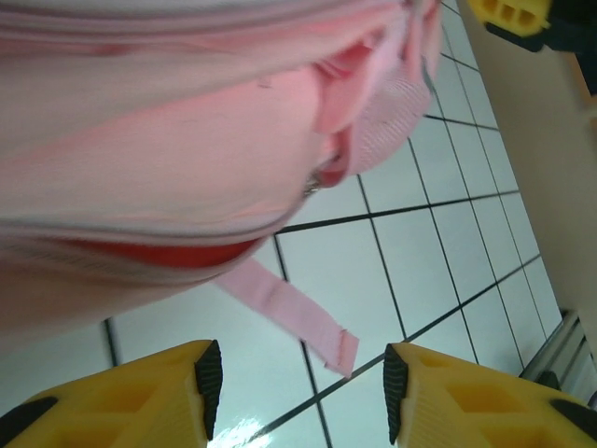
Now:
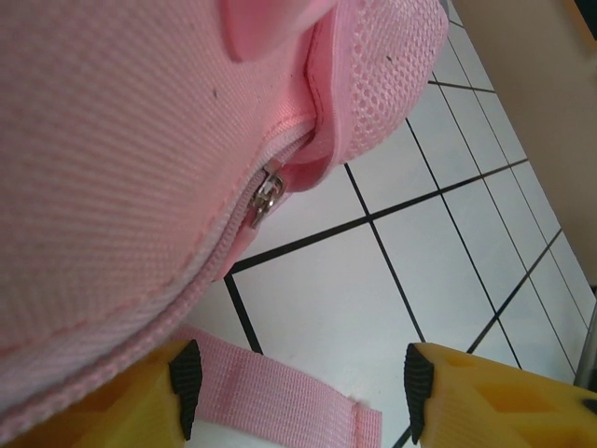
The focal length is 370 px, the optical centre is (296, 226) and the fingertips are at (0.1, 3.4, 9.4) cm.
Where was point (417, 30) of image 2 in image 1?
[406, 104]
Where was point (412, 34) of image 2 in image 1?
[403, 106]
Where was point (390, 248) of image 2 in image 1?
[383, 241]
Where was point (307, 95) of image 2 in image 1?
[335, 140]
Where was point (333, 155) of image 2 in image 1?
[348, 169]
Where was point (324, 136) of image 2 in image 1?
[344, 159]
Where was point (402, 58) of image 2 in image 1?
[394, 120]
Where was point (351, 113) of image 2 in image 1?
[359, 149]
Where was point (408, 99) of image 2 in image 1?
[396, 143]
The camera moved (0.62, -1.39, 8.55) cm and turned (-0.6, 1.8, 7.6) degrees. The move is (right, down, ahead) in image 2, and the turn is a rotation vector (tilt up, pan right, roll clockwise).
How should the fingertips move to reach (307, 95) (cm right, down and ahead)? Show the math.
Match in image 1: (335, 140)
Lens distortion: small
Corrected for the turn = (335, 140) rotated by (0.6, -1.8, -7.6) degrees = (311, 132)
Parallax in y = 132 - 95 = 37 px
Pixels from centre = 132 - 226 = -94 px
Depth = (focal length * move down - pixels from centre * move ahead) / parallax = (370 * (-1.39) - (-94) * 8.55) / 37 = (-514.3 - (-803.7)) / 37 = 289.4 / 37 = 7.8 cm
Right of the camera = (x - centre x) * depth / focal length = (307 - 296) * 7.8 / 370 = 0.2 cm
Down from the camera = (y - centre y) * depth / focal length = (95 - 226) * 7.8 / 370 = -2.8 cm
From the fingertips = (right, down, depth) - fingertips = (0.2, -2.8, 7.8) - (0.1, 3.4, 9.4) = (0.1, -6.2, -1.6) cm
Between the fingers? no
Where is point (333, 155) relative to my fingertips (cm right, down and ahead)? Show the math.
Match in image 1: (348, 169)
Lens distortion: small
Corrected for the turn = (348, 169) rotated by (0.6, -1.8, -7.6) degrees = (328, 160)
Parallax in x = 328 - 333 = -5 px, too small to triangulate
Depth ~ 9.8 cm
Right of the camera = (x - centre x) * depth / focal length = (333 - 296) * 9.8 / 370 = 1.0 cm
Down from the camera = (y - centre y) * depth / focal length = (155 - 226) * 9.8 / 370 = -1.9 cm
From the fingertips = (right, down, depth) - fingertips = (1.0, -1.9, 9.8) - (0.1, 3.4, 9.4) = (0.9, -5.3, 0.4) cm
Between the fingers? no
